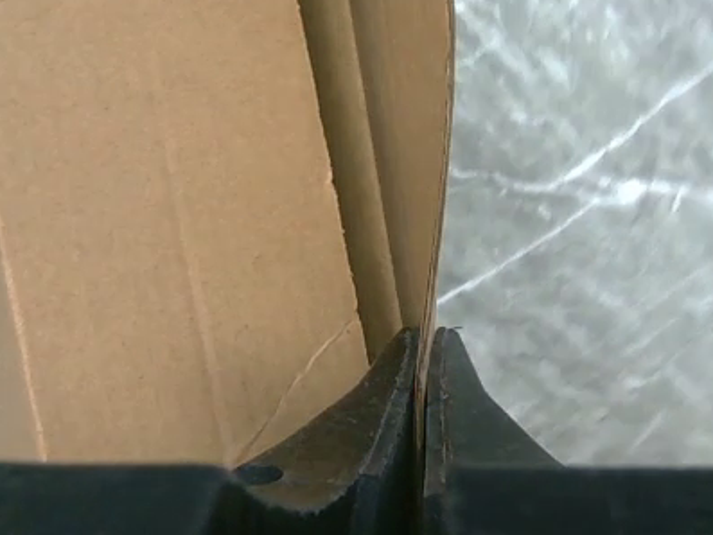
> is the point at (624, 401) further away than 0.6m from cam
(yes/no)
no
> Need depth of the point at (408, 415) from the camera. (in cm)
About 10.0cm from the camera.
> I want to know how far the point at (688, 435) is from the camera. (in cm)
37.5cm, roughly.
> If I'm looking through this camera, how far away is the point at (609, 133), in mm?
The camera is 365mm from the point at (609, 133).
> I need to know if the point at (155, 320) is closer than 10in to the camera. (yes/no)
yes
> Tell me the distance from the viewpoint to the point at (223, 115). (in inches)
About 5.2in.
